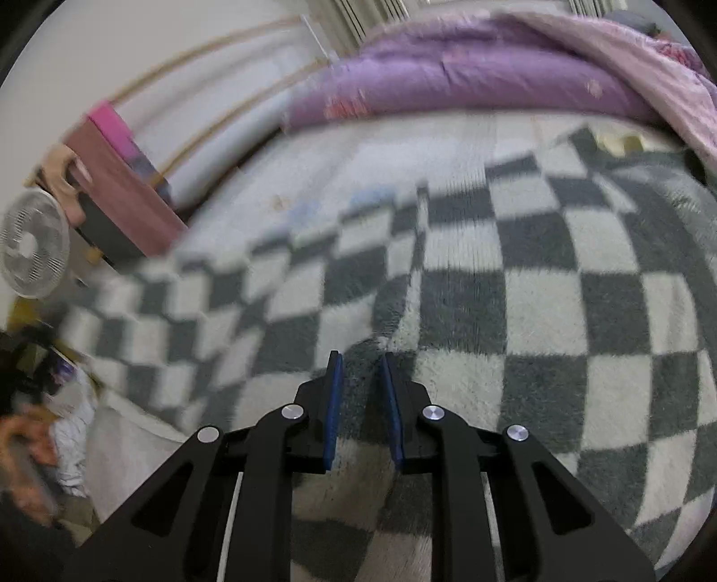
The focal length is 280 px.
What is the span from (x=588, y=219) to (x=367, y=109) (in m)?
0.476

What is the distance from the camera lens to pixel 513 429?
64 mm

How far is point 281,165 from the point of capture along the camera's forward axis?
1.568 ft

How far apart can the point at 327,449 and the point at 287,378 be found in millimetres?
74

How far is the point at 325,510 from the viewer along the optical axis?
0.301 feet

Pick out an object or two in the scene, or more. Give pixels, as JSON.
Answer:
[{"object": "fan", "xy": [32, 246]}]

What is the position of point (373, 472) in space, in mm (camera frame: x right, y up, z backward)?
(6, -75, -96)

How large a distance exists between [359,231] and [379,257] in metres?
0.050

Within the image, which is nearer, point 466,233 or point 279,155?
point 466,233

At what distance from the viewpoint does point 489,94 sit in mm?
331

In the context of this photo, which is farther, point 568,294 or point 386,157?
point 386,157

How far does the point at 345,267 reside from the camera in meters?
0.190

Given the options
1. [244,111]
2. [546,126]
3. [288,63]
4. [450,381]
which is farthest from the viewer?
[288,63]

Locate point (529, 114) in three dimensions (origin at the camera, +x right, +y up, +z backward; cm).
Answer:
(27.6, 28.6, -31.4)

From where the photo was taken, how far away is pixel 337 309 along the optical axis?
0.158m

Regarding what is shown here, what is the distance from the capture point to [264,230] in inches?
13.70

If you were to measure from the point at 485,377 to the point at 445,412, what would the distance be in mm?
47

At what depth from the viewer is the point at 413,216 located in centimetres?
20.2
